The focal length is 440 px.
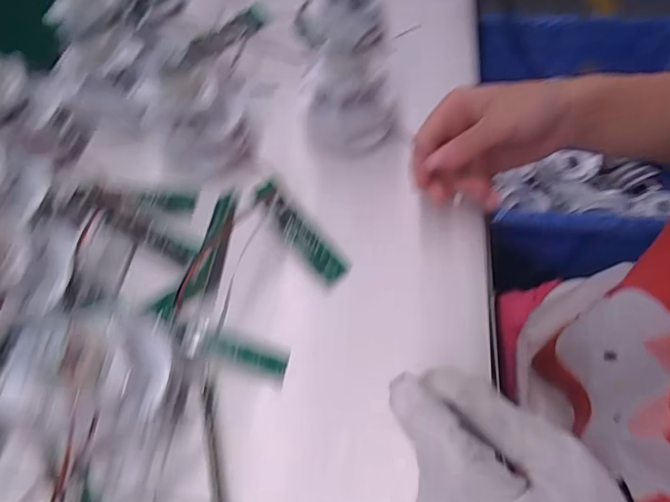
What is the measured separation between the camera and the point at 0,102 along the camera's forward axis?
312mm

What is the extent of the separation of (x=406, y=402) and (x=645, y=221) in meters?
0.48

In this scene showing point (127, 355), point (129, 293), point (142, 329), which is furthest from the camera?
point (129, 293)

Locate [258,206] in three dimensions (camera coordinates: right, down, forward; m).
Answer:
(-0.052, -0.031, 0.301)

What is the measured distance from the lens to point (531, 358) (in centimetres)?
38.1

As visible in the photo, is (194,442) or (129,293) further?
(129,293)

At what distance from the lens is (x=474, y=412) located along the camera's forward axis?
18.0cm

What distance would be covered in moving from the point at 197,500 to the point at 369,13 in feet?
1.27

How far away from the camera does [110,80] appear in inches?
13.22

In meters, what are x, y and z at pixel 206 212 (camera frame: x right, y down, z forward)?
(-0.095, -0.028, 0.328)

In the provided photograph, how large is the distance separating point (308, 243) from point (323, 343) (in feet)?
0.22

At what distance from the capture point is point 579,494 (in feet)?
0.55

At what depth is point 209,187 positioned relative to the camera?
0.34m

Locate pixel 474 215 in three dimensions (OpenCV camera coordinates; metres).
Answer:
(0.090, -0.023, 0.285)

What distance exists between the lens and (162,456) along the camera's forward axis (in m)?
0.24

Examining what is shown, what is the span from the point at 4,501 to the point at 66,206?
7.27 inches

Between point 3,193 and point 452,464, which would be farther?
point 3,193

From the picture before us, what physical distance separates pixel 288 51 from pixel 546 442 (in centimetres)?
35.5

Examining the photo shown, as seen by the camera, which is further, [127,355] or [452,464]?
[127,355]

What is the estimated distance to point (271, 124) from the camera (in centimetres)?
38.2

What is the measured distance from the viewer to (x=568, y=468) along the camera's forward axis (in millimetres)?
174

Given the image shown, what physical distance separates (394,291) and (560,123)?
152 millimetres

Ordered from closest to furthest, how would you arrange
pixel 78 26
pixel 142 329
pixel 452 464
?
pixel 452 464, pixel 142 329, pixel 78 26
